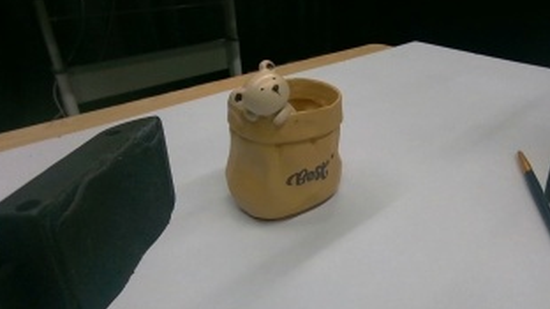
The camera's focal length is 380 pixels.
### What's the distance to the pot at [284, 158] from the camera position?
The range from the camera to the pot at [284, 158] is 24.1cm.

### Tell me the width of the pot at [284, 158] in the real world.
A grasp on the pot at [284, 158] requires a jaw opening of about 7.3cm.

